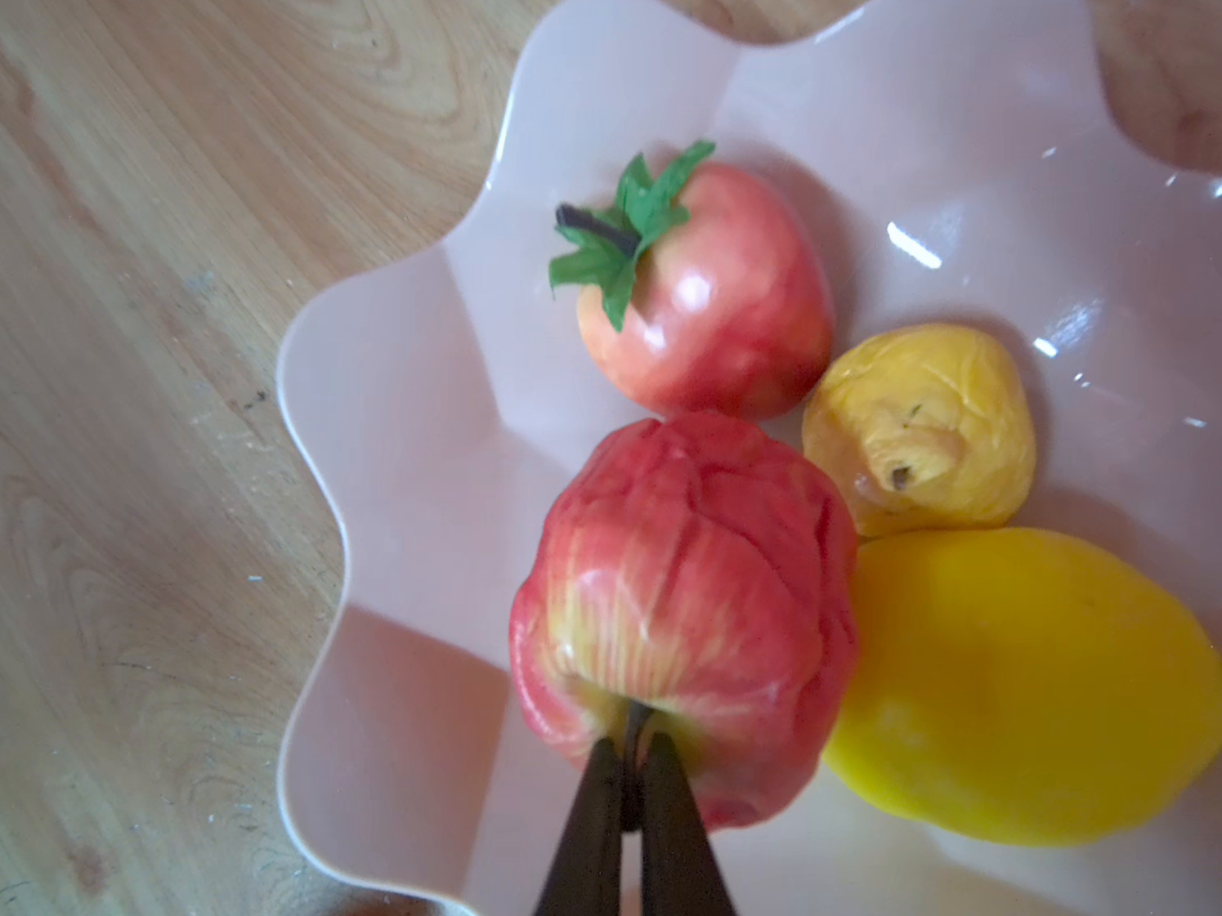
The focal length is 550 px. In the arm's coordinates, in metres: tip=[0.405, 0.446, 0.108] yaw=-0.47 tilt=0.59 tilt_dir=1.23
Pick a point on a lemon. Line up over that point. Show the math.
Lemon: pixel (1028, 689)
Spot straight below the gripper: (637, 767)
Offset right in the image ≈ 0.076 m
Offset up in the image ≈ 0.009 m
Image right, in the arm's axes = (cos(yaw), sin(yaw)) = (cos(-0.47), sin(-0.47)) = (0.892, -0.453)
Image up, in the arm's axes = (-sin(yaw), cos(yaw)) = (0.453, 0.892)
Move = offset right × image right + offset up × image up = 0.076 × (0.892, -0.453) + 0.009 × (0.453, 0.892) = (0.072, -0.026) m
New position = tip + move = (0.405, 0.446) + (0.072, -0.026) = (0.477, 0.420) m
Length of the move = √(0.072² + (-0.026)²) = 0.077 m
Lined up before moving (within 0.02 m)? 0.077 ≥ 0.02, so no
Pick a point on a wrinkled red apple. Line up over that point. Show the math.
Wrinkled red apple: pixel (681, 611)
Spot straight below the gripper: (637, 767)
Offset right in the image ≈ 0.007 m
Offset up in the image ≈ 0.027 m
Image right, in the arm's axes = (cos(yaw), sin(yaw)) = (cos(-0.47), sin(-0.47)) = (0.892, -0.453)
Image up, in the arm's axes = (-sin(yaw), cos(yaw)) = (0.453, 0.892)
Move = offset right × image right + offset up × image up = 0.007 × (0.892, -0.453) + 0.027 × (0.453, 0.892) = (0.018, 0.021) m
New position = tip + move = (0.405, 0.446) + (0.018, 0.021) = (0.423, 0.467) m
Length of the move = √(0.018² + 0.021²) = 0.028 m
Lined up before moving (within 0.02 m)? 0.028 ≥ 0.02, so no
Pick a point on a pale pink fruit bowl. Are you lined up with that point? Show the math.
Pale pink fruit bowl: pixel (391, 419)
Spot straight below the gripper: (637, 767)
Offset right in the image ≈ -0.068 m
Offset up in the image ≈ 0.064 m
Image right, in the arm's axes = (cos(yaw), sin(yaw)) = (cos(-0.47), sin(-0.47)) = (0.892, -0.453)
Image up, in the arm's axes = (-sin(yaw), cos(yaw)) = (0.453, 0.892)
Move = offset right × image right + offset up × image up = -0.068 × (0.892, -0.453) + 0.064 × (0.453, 0.892) = (-0.032, 0.088) m
New position = tip + move = (0.405, 0.446) + (-0.032, 0.088) = (0.373, 0.534) m
Length of the move = √((-0.032)² + 0.088²) = 0.094 m
Lined up (within 0.02 m)? 0.094 ≥ 0.02, so no
